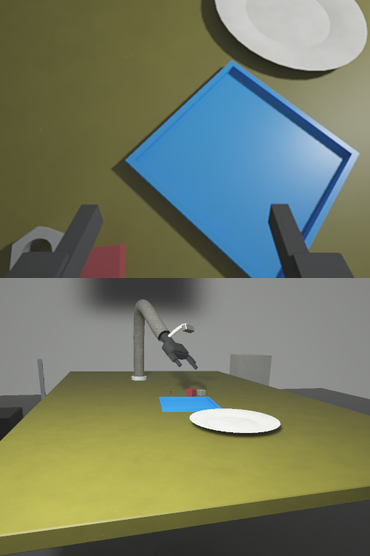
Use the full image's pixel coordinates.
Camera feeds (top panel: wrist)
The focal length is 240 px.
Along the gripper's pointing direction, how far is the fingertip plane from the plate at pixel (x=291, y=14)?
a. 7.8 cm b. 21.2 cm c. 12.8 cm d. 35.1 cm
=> d. 35.1 cm
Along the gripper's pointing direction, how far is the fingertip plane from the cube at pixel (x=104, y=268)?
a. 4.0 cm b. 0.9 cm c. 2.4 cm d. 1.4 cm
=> c. 2.4 cm
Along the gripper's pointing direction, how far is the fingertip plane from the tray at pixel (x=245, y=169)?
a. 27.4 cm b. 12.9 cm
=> b. 12.9 cm
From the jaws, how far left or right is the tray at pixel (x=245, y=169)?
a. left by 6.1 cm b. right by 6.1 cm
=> b. right by 6.1 cm
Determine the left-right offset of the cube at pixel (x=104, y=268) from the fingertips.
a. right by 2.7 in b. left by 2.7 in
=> b. left by 2.7 in
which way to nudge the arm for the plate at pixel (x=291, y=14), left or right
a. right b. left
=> a. right
